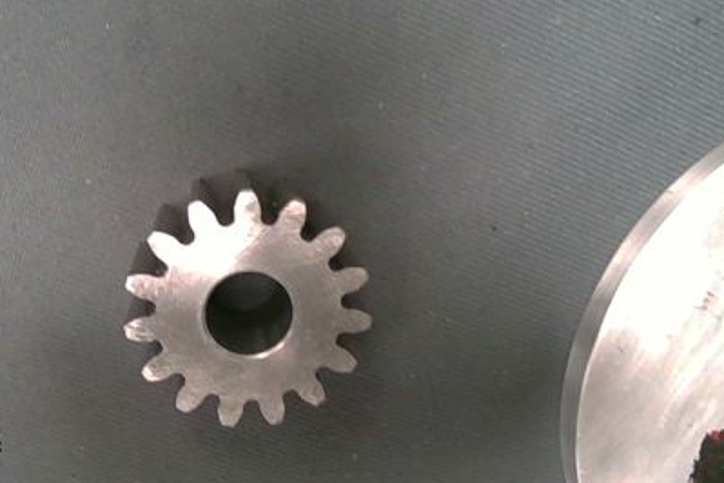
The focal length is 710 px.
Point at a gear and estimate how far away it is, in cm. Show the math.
Position in the image: (294, 324)
Edges: (242, 191), (251, 400)
Size in pixels = √((251 - 242)² + (400 - 191)²) = 209 px
Physical size ≈ 3.4 cm
Depth = focal length · physical size / size in pixels = 710 · 3.4 / 209 = 11.6 cm
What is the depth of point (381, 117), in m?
0.13
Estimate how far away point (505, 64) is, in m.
0.13
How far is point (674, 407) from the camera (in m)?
0.15
